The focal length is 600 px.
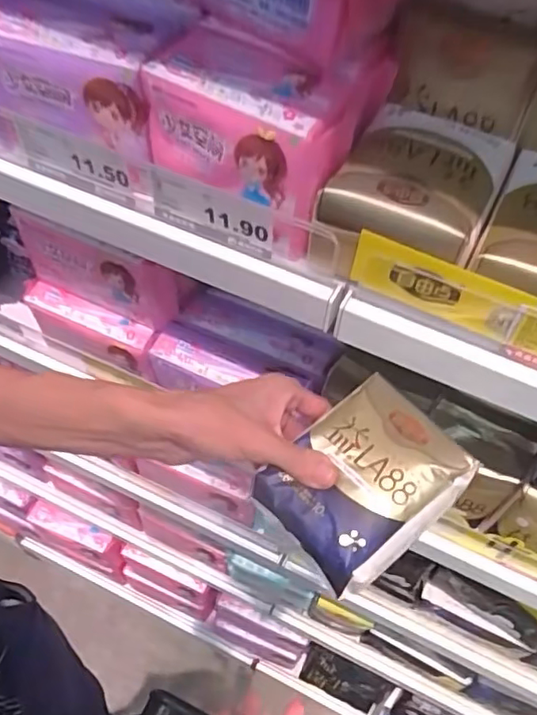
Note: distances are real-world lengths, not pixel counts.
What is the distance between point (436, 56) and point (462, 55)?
0.049 feet

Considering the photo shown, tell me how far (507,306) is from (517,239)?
0.117 feet

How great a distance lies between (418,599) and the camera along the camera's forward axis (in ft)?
2.22

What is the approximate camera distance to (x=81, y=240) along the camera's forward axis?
0.53 m

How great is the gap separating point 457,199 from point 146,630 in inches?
48.07

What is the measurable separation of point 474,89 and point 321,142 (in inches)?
4.43

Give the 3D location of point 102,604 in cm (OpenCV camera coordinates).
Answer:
(-38.7, 59.1, 129.2)

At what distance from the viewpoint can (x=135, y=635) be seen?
1.26m

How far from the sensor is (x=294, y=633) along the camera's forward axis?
96.9 cm

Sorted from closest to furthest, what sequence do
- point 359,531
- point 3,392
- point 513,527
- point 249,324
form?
point 359,531 < point 3,392 < point 513,527 < point 249,324

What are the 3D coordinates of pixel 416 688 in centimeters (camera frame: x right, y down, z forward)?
(24.1, 55.0, 88.7)

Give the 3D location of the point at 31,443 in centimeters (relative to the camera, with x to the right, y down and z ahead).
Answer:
(-16.0, 6.5, 39.7)

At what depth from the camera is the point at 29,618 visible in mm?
542

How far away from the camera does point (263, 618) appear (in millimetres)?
982

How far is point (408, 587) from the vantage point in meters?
0.67

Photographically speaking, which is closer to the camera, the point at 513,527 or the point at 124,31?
the point at 124,31

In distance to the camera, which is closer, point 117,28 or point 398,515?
point 398,515

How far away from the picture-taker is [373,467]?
14.21 inches

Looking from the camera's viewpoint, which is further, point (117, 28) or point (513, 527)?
point (513, 527)

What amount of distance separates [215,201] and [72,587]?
46.46 inches

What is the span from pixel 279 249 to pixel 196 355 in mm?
187

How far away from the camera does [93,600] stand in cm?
129.7

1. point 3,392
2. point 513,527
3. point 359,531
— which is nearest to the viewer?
point 359,531
